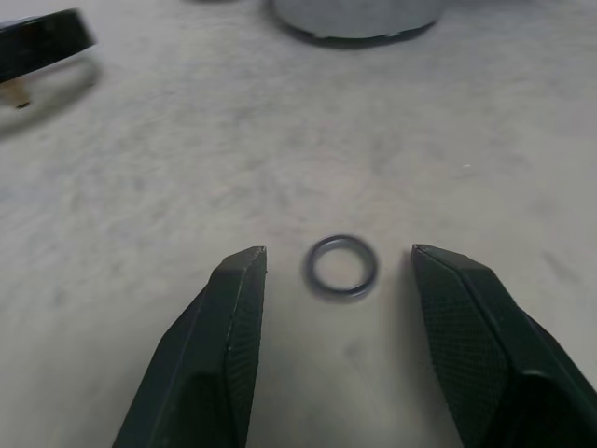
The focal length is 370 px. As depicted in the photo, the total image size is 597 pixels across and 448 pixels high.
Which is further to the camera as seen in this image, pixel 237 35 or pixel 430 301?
pixel 237 35

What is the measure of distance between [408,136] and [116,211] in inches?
4.01

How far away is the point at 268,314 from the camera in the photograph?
3.53 inches

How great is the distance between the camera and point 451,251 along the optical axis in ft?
0.332

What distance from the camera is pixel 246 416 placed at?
2.92 inches

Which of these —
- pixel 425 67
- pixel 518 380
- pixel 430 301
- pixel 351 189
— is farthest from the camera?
pixel 425 67

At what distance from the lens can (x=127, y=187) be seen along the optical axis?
125mm

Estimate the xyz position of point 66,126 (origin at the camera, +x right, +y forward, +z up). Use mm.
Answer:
(-95, 150, 41)

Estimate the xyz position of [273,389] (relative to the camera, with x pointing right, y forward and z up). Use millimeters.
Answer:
(-5, 77, -35)

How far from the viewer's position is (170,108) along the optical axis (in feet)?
0.501

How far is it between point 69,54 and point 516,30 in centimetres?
19.4

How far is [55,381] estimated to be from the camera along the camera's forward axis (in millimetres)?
85

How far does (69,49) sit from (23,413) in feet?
0.426

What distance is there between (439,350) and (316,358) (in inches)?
1.15

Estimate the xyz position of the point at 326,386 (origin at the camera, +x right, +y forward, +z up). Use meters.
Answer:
(0.006, 0.078, -0.034)

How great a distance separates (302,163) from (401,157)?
3.3cm

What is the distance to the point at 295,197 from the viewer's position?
11.5 centimetres

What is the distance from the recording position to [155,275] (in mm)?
101

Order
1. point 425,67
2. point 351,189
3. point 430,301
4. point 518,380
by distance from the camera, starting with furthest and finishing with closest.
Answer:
point 425,67 > point 351,189 > point 430,301 > point 518,380

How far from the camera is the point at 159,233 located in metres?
0.110

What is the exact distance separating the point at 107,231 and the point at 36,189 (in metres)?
0.039

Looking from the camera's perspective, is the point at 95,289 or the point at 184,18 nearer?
the point at 95,289

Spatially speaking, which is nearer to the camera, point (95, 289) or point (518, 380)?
point (518, 380)
